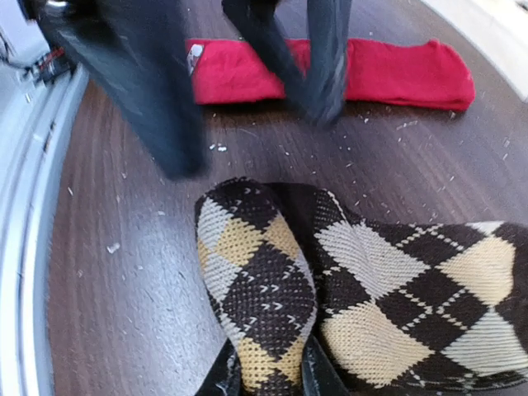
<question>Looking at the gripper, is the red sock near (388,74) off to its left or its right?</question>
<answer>right</answer>
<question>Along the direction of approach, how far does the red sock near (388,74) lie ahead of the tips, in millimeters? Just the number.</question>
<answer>135</answer>
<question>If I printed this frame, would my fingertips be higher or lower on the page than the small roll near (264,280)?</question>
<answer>lower</answer>
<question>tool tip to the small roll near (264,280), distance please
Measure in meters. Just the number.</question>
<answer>0.034</answer>
